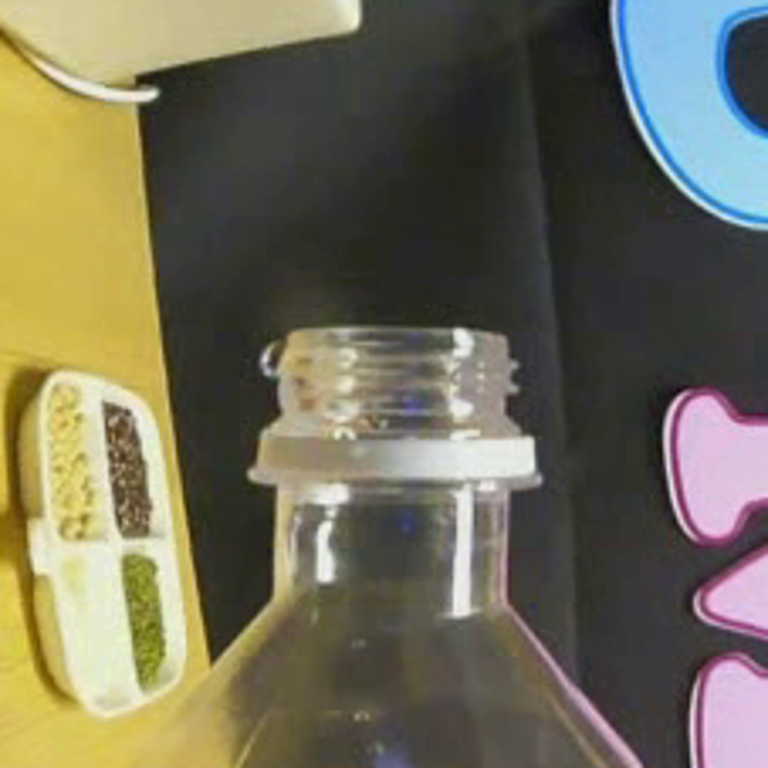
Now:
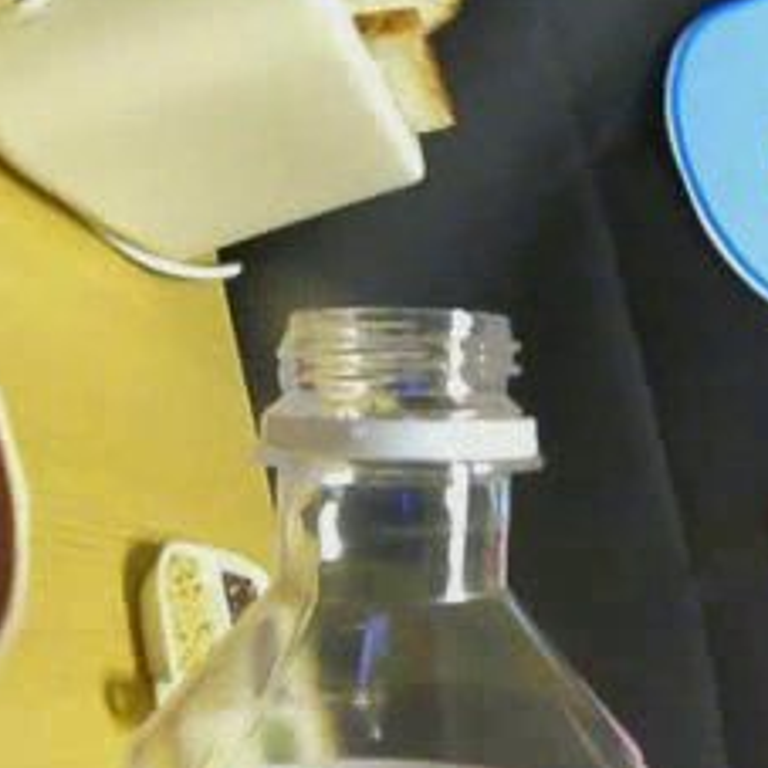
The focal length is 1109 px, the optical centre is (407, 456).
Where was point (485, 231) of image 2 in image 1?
[412, 86]
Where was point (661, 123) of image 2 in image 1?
[605, 4]
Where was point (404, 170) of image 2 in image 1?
[340, 19]
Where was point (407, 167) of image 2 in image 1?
[344, 17]
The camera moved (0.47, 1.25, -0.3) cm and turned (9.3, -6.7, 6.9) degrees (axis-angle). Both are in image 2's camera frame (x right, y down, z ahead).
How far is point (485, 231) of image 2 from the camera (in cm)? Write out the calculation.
In image 1: (412, 86)
Lens distortion: too large to triangulate
Estimated depth ≈ 76.5 cm
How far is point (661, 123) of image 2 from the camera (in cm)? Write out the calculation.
In image 1: (605, 4)
Lens distortion: too large to triangulate
Estimated depth ≈ 75.6 cm
